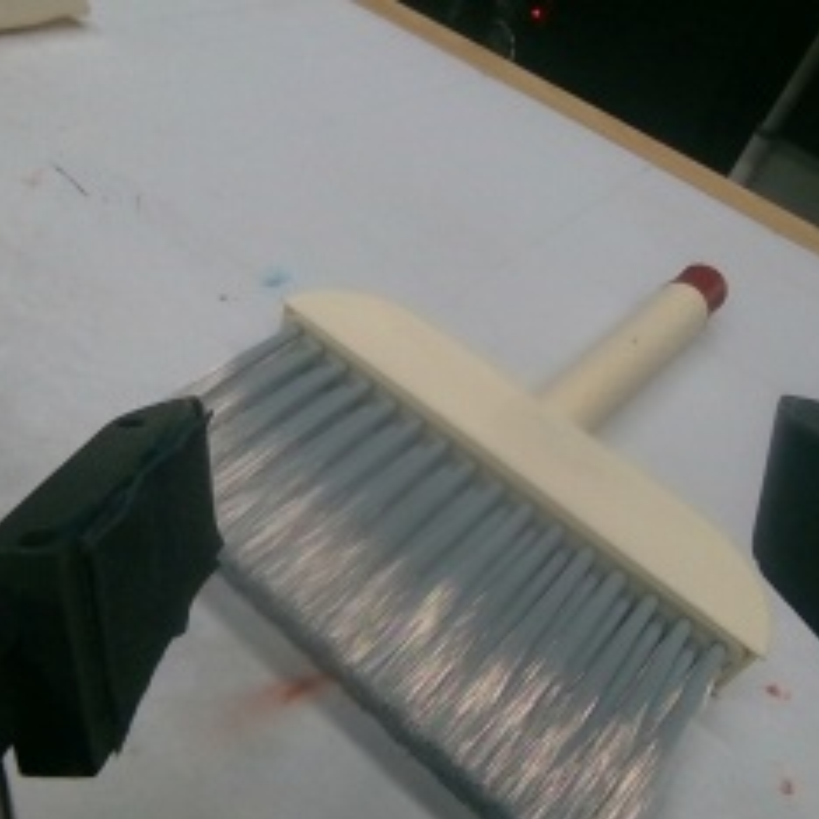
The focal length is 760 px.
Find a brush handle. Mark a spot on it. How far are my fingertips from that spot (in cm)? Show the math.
Where the fingertips would meet: at (485, 464), depth ≈ 11.2 cm
Brush handle: at (656, 330), depth ≈ 27.3 cm
Forward = object depth - fingertip depth = 27.3 - 11.2 = 16.1 cm
Right of the fingertips ≈ 7.4 cm
Down from the fingertips ≈ -3.8 cm
Total distance = √(forward² + right² + down²) = √(16.1² + 7.4² + (-3.8)²) = 18.1 cm
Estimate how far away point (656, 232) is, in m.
0.380
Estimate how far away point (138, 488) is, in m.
0.077
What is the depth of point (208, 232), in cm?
27.9
